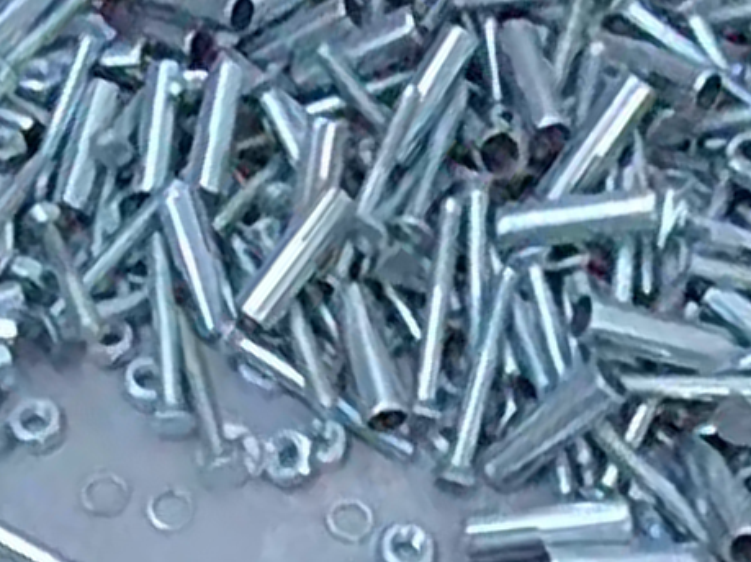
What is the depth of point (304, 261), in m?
0.328
